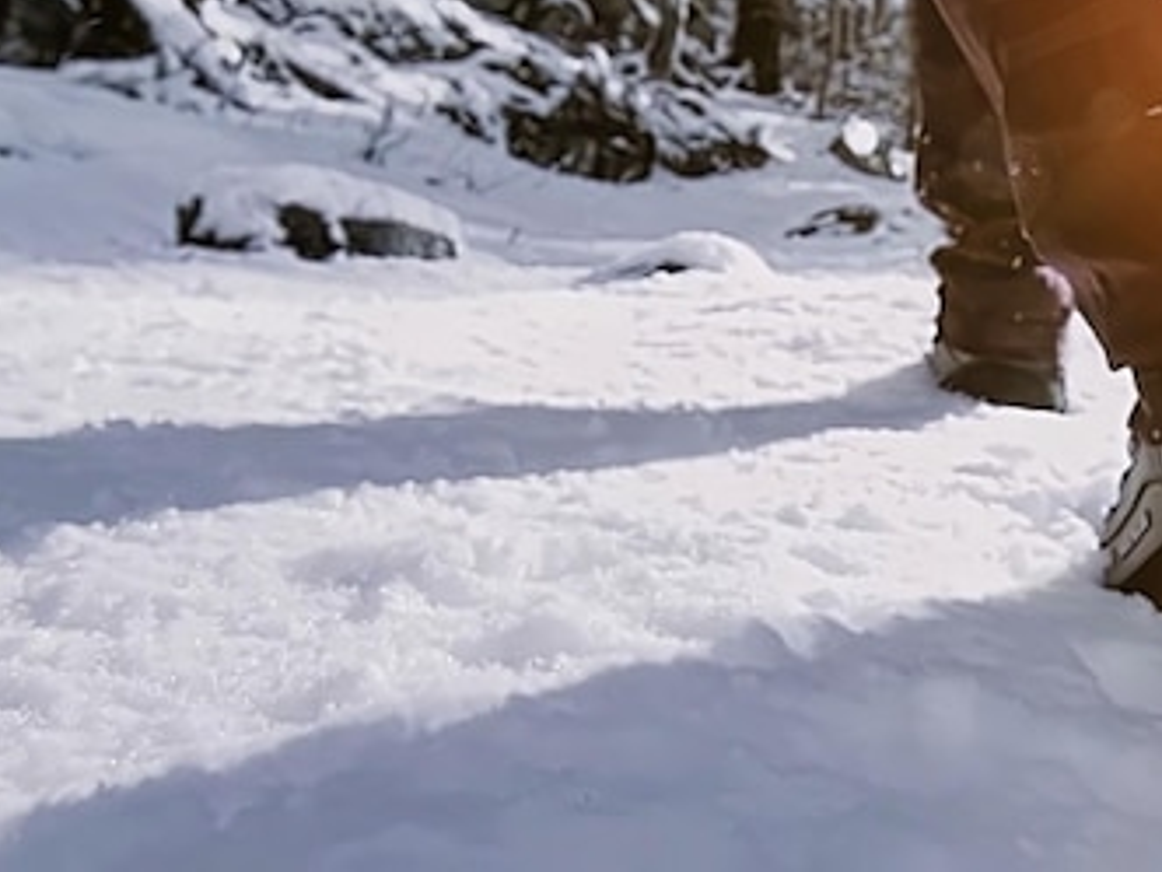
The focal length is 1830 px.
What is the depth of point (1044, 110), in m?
1.086
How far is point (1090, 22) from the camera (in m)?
1.076
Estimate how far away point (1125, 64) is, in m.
1.072
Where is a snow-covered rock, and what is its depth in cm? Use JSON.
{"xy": [313, 215], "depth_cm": 304.6}
